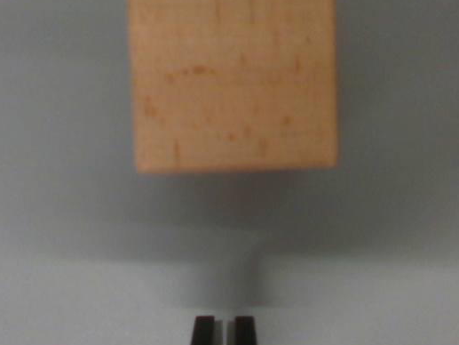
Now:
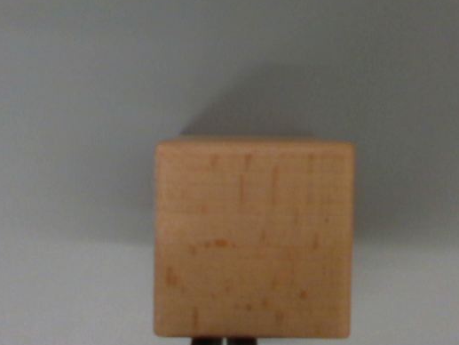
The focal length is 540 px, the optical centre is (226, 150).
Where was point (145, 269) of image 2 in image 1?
[116, 4]
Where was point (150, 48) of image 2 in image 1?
out of view
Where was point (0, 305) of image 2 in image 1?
out of view
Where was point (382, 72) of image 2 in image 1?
out of view
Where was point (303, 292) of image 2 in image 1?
moved
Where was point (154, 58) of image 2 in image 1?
out of view
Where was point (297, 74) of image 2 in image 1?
out of view
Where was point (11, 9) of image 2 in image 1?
out of view
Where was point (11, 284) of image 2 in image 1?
out of view
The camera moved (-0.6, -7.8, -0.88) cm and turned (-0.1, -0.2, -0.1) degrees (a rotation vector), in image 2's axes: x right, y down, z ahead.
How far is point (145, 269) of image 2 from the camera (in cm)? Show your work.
In image 1: (116, 4)
Lens distortion: small
With the camera's turn undone = (116, 4) rotated by (0.1, 0.2, 0.1) degrees = (118, 3)
Parallax in y = 3 - 269 = -266 px
Pixels from centre = 3 - 150 = -147 px
Depth = (focal length * move down - pixels from centre * move ahead) / parallax = (540 * (-7.8) - (-147) * (-0.88)) / (-266) = (-4212 - 129.36) / (-266) = -4341.36 / (-266) = 16.3 cm
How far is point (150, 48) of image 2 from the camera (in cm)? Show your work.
In image 1: out of view, so can't triangulate
Estimated depth ~ 16.0 cm
